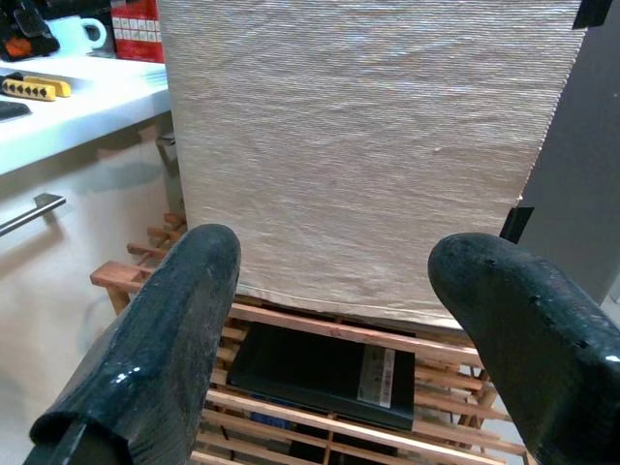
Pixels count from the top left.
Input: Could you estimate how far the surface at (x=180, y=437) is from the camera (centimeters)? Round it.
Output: 7 centimeters
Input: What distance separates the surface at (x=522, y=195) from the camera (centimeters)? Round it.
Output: 30 centimeters
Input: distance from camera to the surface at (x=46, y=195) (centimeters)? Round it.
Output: 46 centimeters
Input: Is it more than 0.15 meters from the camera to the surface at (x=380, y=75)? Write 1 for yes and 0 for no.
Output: 1
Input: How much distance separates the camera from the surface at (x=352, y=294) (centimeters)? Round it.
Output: 38 centimeters
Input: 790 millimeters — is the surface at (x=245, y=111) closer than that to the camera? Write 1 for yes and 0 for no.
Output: 1
